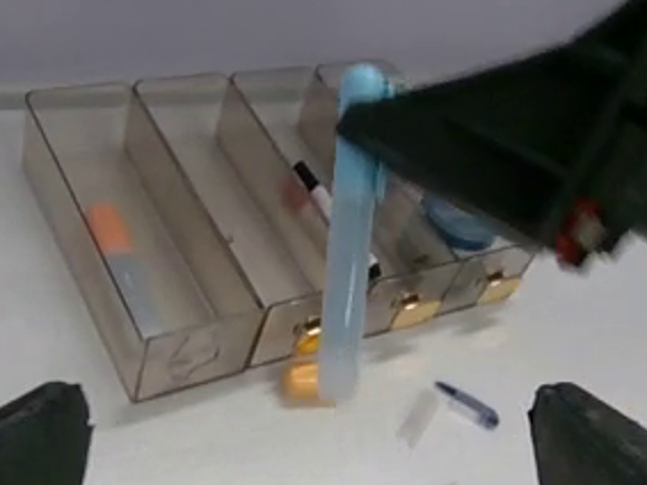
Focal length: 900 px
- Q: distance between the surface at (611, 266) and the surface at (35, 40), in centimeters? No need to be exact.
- Looks like 50 centimeters.
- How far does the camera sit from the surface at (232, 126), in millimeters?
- It's about 704 millimeters away.
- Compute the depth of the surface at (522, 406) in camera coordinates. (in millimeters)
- I'd say 623 millimeters.
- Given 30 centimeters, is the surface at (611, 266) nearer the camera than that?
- Nope.
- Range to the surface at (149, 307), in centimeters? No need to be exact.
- Looks like 58 centimeters.
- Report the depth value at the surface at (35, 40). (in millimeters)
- 697 millimeters from the camera.
